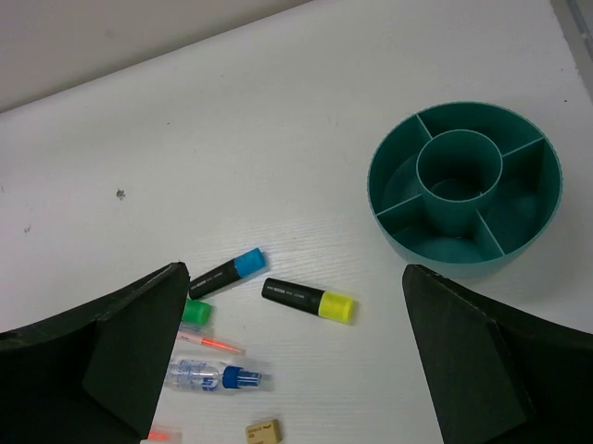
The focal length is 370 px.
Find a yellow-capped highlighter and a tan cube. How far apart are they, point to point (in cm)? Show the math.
Yellow-capped highlighter: at (308, 300), depth ≈ 39.1 cm
Tan cube: at (264, 431), depth ≈ 36.7 cm
Difference across the image ≈ 13.7 cm
Depth difference = 39.1 - 36.7 = 2.4 cm
Distance = √(difference across the image² + depth difference²) = √(13.7² + 2.4²) = 13.9 cm
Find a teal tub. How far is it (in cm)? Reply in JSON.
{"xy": [435, 244], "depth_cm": 34.6}
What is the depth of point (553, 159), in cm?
26.7
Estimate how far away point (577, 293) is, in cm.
32.3
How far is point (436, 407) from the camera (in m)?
0.113
